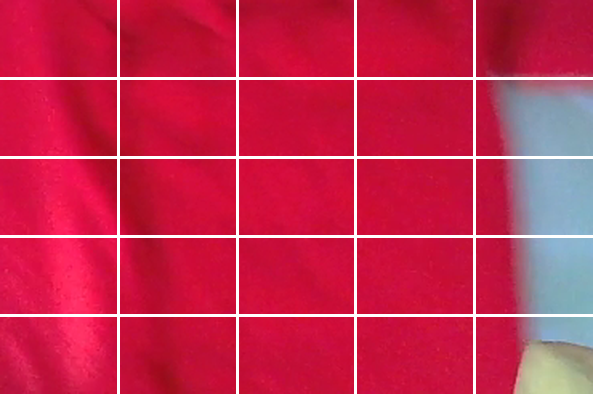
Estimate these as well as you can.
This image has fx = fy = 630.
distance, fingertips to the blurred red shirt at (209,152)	14.1cm.
